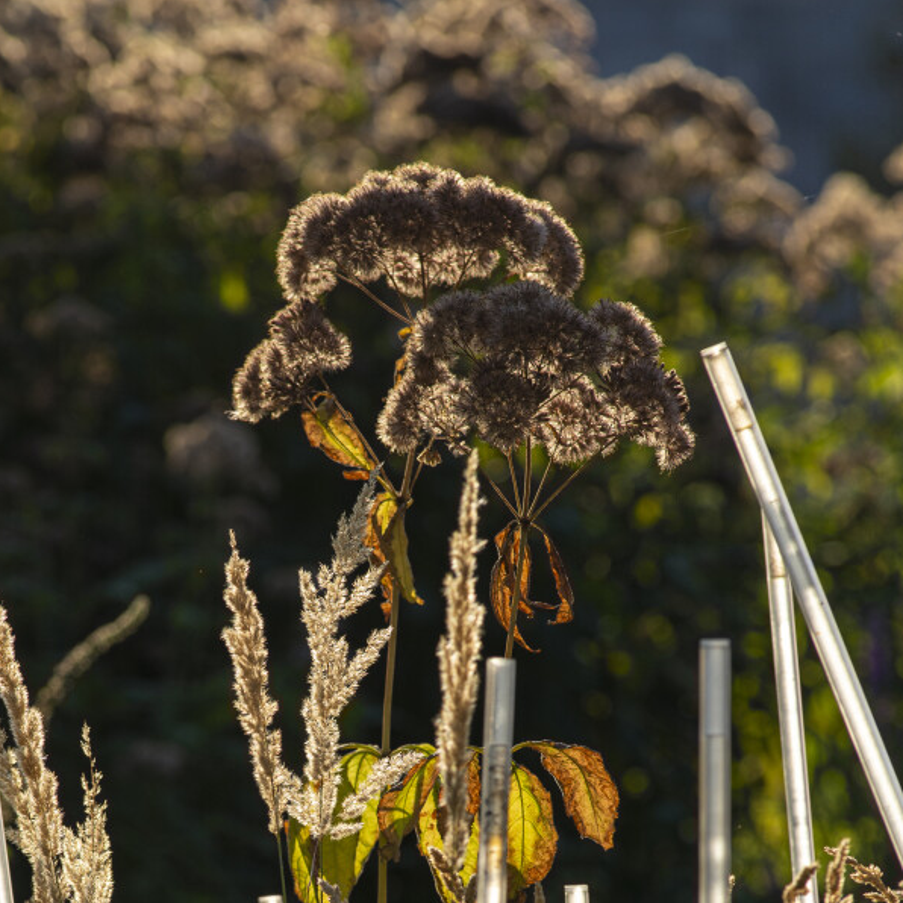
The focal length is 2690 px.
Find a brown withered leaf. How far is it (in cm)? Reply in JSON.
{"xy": [509, 581], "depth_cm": 108.5}
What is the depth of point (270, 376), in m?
1.083
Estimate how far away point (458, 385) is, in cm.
102.3
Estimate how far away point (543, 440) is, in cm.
105.1
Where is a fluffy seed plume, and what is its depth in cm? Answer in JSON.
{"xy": [458, 668], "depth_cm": 89.3}
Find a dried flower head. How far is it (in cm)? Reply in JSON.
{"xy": [535, 378], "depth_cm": 101.4}
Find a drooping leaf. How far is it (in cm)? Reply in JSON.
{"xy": [334, 852], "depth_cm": 113.3}
